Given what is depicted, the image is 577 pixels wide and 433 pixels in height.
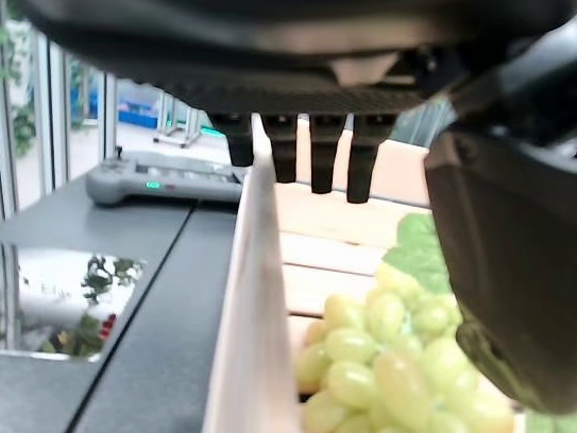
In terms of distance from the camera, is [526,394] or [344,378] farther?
[344,378]

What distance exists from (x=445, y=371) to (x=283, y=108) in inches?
5.40

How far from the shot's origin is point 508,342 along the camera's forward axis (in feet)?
0.217

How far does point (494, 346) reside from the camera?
0.070m

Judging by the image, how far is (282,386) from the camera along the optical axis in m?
0.085

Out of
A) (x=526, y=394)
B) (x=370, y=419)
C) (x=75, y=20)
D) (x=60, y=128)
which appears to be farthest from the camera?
(x=60, y=128)

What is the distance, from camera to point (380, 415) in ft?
0.440

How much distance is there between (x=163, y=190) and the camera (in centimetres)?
39.4

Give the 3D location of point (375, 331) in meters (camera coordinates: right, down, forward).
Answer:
(0.046, 0.060, 0.167)

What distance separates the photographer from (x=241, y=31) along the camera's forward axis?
0.049 m

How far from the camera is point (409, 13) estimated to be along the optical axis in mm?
46

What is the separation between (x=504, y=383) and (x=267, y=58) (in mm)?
88

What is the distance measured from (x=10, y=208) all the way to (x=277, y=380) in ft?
3.442

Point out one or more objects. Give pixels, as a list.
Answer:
- grey handheld controller [163,177]
- dark tabletop [162,343]

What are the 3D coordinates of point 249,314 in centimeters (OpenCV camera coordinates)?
(-1.0, 2.6, 8.5)

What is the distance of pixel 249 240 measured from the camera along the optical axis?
0.103 m

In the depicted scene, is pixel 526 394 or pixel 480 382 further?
pixel 480 382

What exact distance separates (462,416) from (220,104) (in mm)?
154
